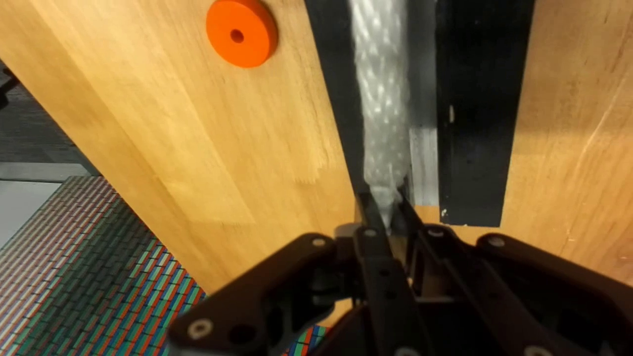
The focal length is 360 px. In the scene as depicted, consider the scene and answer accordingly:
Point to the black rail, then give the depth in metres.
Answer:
[474, 109], 0.128 metres

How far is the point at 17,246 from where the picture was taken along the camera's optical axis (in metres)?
1.292

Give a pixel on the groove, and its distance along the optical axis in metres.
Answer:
[425,163], 0.153 metres

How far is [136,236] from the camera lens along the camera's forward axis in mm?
1146

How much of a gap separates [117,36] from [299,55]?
11.6 cm

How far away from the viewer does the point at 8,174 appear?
2088 millimetres

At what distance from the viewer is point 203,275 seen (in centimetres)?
45.8

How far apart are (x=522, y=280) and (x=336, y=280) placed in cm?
5.7

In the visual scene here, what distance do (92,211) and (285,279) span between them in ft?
4.813

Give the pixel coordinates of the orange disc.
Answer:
(249, 34)

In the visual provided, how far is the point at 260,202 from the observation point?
309mm

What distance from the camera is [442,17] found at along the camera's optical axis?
0.110 meters

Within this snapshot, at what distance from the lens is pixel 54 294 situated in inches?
42.01

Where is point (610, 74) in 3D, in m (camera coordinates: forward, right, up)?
(0.162, 0.130, 0.047)

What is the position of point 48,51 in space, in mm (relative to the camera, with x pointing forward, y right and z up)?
(244, -182, 87)

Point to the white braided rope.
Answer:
(383,94)

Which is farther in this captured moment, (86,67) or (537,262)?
(86,67)

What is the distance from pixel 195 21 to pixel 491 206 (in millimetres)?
178

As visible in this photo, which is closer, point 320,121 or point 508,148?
point 508,148

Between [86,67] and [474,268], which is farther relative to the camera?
[86,67]

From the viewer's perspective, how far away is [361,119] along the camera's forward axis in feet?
0.471
